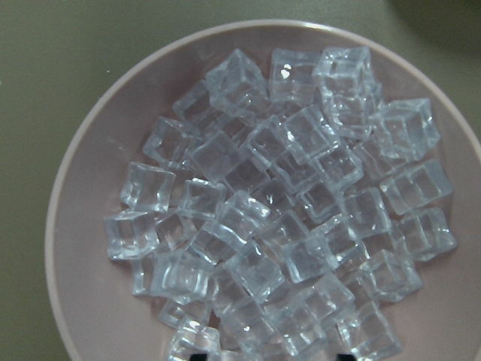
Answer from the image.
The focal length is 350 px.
Query: Tell me the width of the ice @ (291, 83) in the real world. In centimetres, please. A rough figure will do.
Result: 2 centimetres
Query: teleop here, will the settled cube @ (129, 229) fit between the pads at 1 centimetre open?
Result: No
Query: What's the camera's distance to the settled cube @ (129, 229) (centimetres)? A rough figure will do.
Result: 19 centimetres
Query: Where along the depth axis is the ice @ (291, 83), counting from the camera (centimetres)? A rough figure will do.
Result: 18 centimetres
